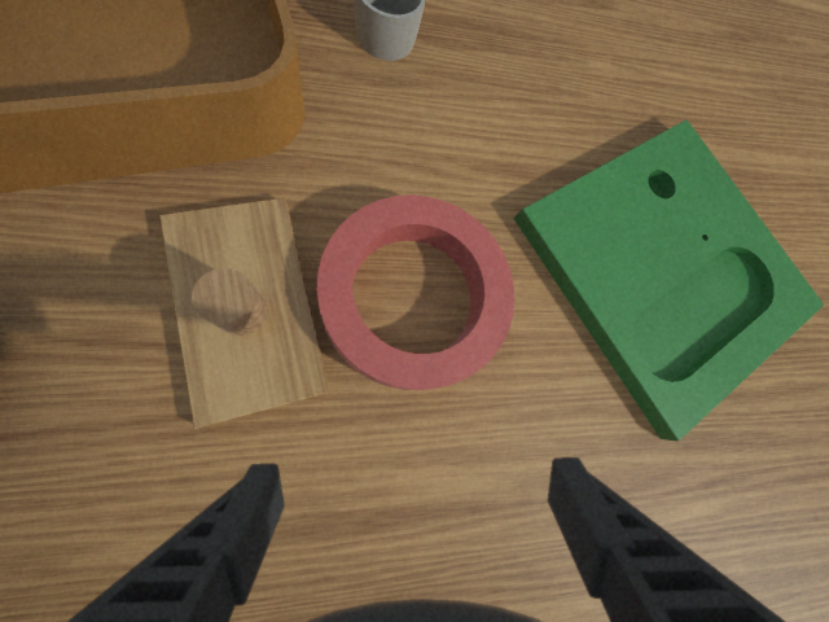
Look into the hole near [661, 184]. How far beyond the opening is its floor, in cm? 1.2 cm
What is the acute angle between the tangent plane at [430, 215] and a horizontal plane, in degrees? 0°
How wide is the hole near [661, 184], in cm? 2.4 cm
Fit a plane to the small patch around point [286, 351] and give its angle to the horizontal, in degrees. 0°
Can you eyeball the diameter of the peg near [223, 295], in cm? 2.6 cm
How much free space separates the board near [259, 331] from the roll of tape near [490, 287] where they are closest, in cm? 0.5 cm
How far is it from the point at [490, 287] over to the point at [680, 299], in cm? 15.4 cm
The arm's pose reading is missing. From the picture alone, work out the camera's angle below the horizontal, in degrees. 73°
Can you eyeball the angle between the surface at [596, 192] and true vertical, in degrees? 90°
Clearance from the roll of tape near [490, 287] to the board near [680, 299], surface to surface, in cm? 3.6 cm
